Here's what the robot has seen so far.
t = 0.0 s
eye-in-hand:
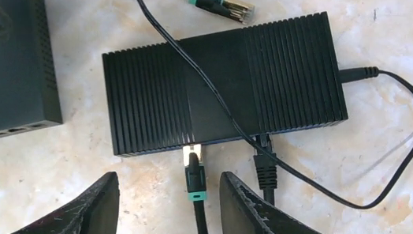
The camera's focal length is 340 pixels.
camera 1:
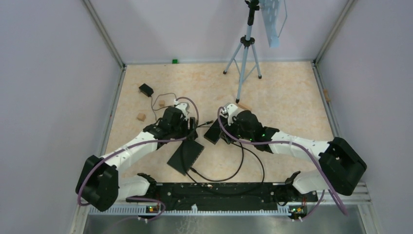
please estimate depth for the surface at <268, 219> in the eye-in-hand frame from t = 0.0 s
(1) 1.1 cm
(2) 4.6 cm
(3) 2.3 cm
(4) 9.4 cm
4

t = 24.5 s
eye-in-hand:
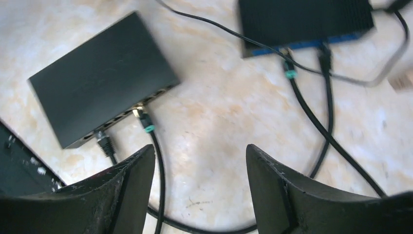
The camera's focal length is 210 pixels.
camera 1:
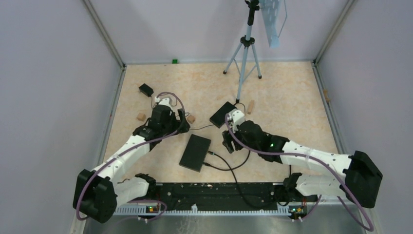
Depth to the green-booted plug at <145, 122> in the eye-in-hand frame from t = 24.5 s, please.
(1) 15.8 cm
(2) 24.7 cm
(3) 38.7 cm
2

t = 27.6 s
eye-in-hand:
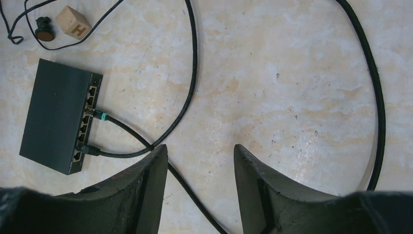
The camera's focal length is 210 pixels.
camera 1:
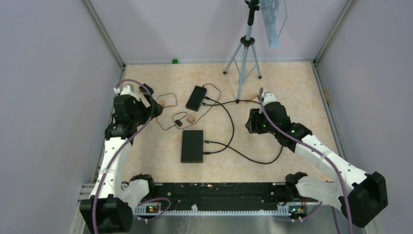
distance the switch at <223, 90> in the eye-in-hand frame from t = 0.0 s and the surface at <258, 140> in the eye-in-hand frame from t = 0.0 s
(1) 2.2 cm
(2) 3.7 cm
2

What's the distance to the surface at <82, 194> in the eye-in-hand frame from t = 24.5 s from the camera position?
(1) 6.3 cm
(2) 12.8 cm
1

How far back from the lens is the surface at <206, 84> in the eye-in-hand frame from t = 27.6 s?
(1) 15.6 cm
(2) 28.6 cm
2

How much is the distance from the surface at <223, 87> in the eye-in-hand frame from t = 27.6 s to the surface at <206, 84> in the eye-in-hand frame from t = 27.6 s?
2.3 cm.

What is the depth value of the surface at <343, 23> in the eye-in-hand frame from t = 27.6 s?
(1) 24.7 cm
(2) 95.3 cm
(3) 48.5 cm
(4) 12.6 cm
1

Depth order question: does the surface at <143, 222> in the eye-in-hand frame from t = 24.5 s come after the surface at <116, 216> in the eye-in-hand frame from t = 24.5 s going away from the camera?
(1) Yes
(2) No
1

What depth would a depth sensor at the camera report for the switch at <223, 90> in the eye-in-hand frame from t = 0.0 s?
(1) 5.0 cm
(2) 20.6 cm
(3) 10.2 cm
2

